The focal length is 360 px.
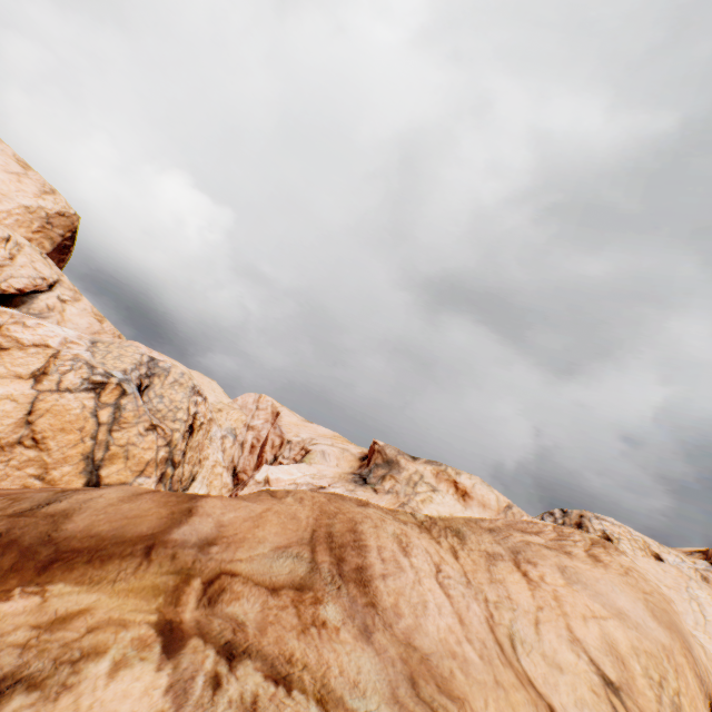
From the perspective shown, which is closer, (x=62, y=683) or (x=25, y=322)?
(x=62, y=683)

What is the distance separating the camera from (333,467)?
3928 centimetres

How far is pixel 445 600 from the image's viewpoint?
561cm

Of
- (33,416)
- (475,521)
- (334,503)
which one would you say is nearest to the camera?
(334,503)

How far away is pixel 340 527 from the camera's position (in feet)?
21.8

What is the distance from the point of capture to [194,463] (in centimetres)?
3797

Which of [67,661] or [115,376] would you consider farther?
[115,376]

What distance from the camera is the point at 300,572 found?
534 cm

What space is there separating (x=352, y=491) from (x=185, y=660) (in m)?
32.3

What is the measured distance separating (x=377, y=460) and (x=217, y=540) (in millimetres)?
34432

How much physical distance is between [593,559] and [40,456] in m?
32.4

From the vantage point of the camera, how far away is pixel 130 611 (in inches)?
159

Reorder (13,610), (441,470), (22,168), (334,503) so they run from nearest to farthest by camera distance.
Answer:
(13,610) < (334,503) < (441,470) < (22,168)

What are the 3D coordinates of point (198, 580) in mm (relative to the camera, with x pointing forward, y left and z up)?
(4605, 2036, -2900)

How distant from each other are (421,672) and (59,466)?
31345mm

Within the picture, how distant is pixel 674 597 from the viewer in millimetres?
25125

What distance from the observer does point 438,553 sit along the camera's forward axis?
7457 mm

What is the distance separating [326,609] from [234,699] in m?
1.69

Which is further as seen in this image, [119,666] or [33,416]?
[33,416]

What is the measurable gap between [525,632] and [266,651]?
4.47 metres

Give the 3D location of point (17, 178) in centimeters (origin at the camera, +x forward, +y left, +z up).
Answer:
(4875, 4639, 2430)

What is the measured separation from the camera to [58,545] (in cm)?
433

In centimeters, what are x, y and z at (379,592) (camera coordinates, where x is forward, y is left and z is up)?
(523, -35, -347)
